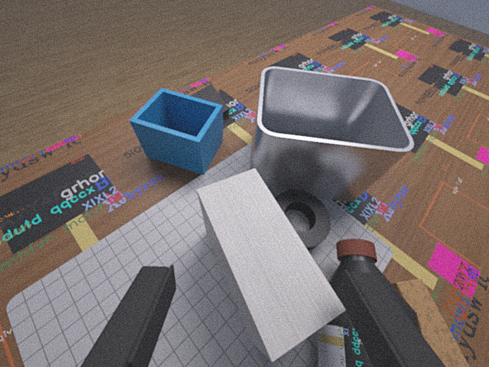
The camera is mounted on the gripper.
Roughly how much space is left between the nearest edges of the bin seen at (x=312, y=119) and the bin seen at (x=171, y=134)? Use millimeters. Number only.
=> 39
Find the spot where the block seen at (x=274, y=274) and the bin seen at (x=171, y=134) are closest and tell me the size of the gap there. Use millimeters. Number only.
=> 66
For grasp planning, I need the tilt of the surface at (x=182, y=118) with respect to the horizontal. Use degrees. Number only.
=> 90
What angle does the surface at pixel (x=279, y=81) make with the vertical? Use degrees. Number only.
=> 0
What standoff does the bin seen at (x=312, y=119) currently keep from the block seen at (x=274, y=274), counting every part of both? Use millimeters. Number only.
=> 34
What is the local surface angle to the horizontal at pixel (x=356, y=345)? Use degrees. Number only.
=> 40
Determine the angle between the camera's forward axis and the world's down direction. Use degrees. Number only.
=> 33
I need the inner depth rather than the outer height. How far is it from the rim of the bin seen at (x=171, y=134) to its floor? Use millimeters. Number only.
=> 50
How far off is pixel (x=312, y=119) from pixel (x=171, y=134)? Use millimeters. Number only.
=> 182
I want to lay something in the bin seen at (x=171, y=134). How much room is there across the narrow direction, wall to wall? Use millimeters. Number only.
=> 51
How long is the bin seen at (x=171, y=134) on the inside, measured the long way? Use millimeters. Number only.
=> 67
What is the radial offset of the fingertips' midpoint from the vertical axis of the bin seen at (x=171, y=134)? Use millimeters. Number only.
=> 184
